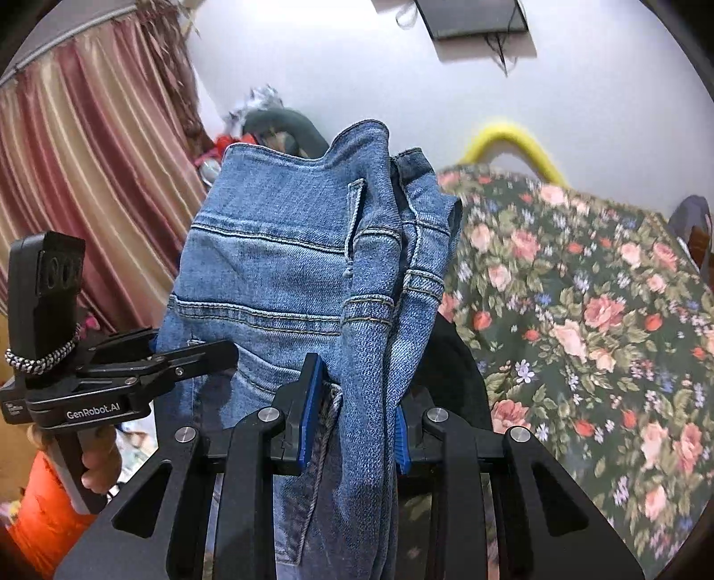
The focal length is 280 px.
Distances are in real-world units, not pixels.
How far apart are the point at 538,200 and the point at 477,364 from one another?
0.30 meters

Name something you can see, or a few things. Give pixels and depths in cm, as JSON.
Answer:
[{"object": "floral bedspread", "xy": [580, 290], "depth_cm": 27.2}, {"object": "jeans", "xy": [285, 267], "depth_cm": 13.5}]

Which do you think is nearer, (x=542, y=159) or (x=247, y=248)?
(x=247, y=248)

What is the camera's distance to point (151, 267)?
3.921ft

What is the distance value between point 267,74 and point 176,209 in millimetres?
935

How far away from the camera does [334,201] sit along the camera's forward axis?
0.449ft

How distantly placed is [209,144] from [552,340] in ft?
6.72

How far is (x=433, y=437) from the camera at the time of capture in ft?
0.23

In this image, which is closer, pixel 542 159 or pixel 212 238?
pixel 212 238

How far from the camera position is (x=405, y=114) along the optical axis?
1.05m

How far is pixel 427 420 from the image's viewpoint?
73 millimetres

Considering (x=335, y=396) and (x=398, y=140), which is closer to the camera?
(x=335, y=396)

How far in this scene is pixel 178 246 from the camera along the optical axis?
51.74 inches

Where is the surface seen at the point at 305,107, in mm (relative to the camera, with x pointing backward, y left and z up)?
(-1231, 247, 1028)

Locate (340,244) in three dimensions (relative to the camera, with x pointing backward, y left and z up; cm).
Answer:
(-12.6, 0.4, 2.4)

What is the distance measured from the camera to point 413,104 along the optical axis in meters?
1.00

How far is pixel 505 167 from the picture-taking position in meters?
0.99

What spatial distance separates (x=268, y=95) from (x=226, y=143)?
48.0cm
